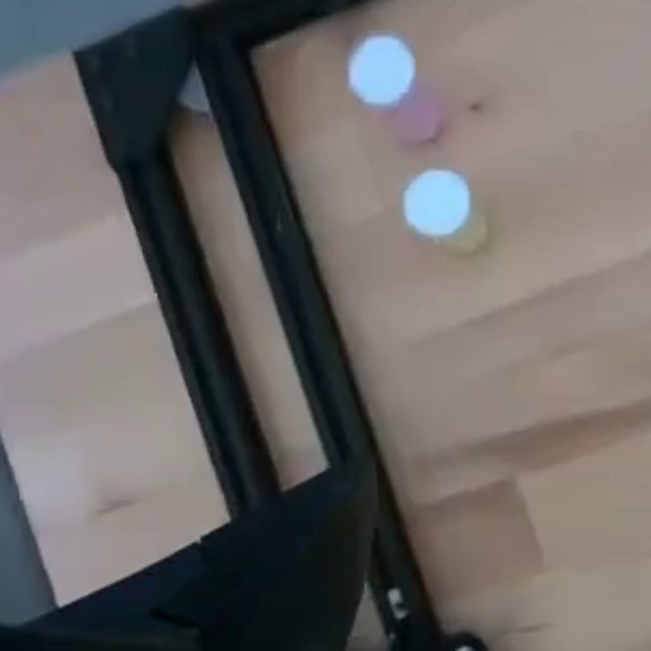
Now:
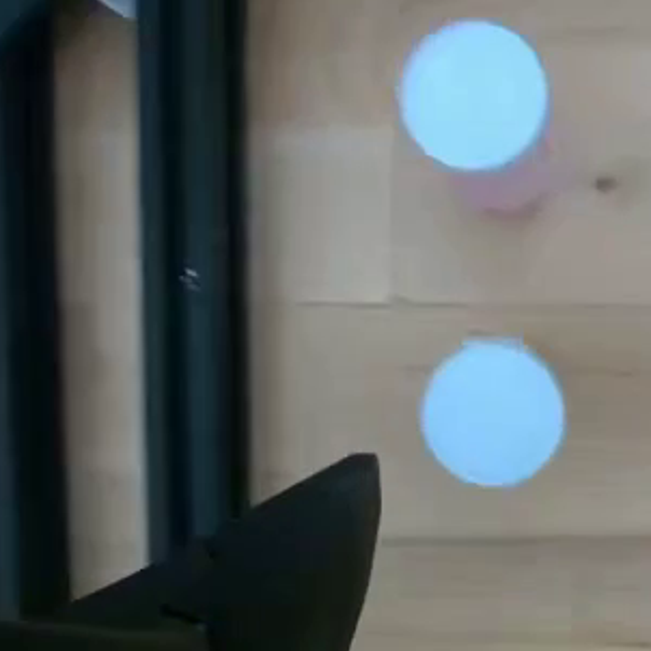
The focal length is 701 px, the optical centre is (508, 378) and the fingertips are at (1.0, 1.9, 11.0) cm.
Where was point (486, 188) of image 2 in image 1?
[409, 121]
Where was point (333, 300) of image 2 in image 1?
[356, 221]
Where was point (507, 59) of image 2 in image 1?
[391, 49]
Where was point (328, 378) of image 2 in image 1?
[368, 263]
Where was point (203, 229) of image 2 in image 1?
[277, 202]
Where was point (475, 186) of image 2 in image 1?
[403, 122]
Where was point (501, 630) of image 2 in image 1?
[508, 365]
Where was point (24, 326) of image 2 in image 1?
[204, 294]
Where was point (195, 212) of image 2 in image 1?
[272, 195]
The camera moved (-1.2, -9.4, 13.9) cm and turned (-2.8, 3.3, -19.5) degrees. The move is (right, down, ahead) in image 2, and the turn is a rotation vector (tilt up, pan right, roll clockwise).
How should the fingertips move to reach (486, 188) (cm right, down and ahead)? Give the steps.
Match in image 1: (409, 121)
Lens distortion: small
Without the rotation = (409, 121) rotated by (2.8, -3.3, 19.5) degrees = (466, 54)
Shift in y = 54 − 188 = -134 px
Pixels from centre = 54 − 378 = -324 px
Depth = (focal length × move down − pixels from centre × move ahead) ÷ shift = (701 × (-9.4) − (-324) × 13.9) ÷ (-134) = (-6589.4 − (-4503.6)) ÷ (-134) = -2085.8 ÷ (-134) = 15.6 cm
Right of the camera = (x − centre x) × depth ÷ focal length = (486 − 508) × 15.6 ÷ 701 = -0.5 cm
Down from the camera = (y − centre y) × depth ÷ focal length = (188 − 378) × 15.6 ÷ 701 = -4.2 cm
Offset = (right, down, depth) − fingertips = (-0.5, -4.2, 15.6) − (1.0, 1.9, 11.0) = (-1.5, -6.1, 4.6) cm
Between the fingers? no
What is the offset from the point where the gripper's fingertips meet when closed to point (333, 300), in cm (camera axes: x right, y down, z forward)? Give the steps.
Match in image 1: (356, 221)
Lens distortion: small
Without the rotation = (356, 221) rotated by (2.8, -3.3, 19.5) degrees = (381, 133)
Shift in y = 133 − 300 = -167 px
Pixels from centre = 133 − 378 = -245 px
Depth = (focal length × move down − pixels from centre × move ahead) ÷ shift = (701 × (-9.4) − (-245) × 13.9) ÷ (-167) = (-6589.4 − (-3405.5)) ÷ (-167) = -3183.9 ÷ (-167) = 19.1 cm
Right of the camera = (x − centre x) × depth ÷ focal length = (333 − 508) × 19.1 ÷ 701 = -4.8 cm
Down from the camera = (y − centre y) × depth ÷ focal length = (300 − 378) × 19.1 ÷ 701 = -2.1 cm
Offset = (right, down, depth) − fingertips = (-4.8, -2.1, 19.1) − (1.0, 1.9, 11.0) = (-5.8, -4.0, 8.1) cm
Between the fingers? no
